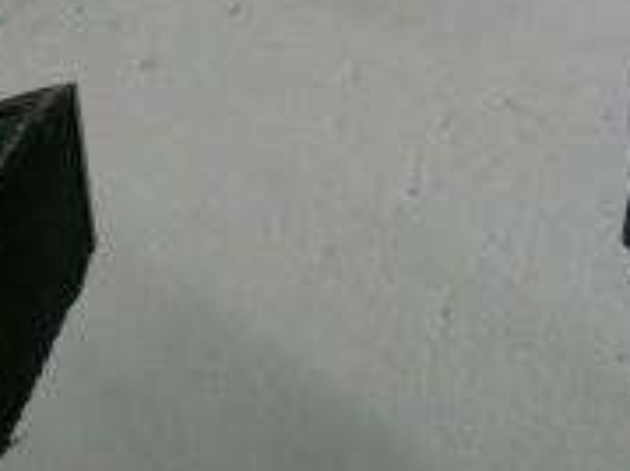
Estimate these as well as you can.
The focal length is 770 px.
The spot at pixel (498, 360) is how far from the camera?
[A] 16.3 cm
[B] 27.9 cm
[A]
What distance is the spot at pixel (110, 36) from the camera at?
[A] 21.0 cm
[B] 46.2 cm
[A]
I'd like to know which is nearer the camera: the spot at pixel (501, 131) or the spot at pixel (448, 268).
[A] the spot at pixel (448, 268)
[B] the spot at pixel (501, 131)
[A]
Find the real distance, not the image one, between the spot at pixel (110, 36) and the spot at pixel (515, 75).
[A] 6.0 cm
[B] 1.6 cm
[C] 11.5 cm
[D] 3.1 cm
[C]
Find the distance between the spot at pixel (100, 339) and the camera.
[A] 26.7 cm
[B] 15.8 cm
[B]
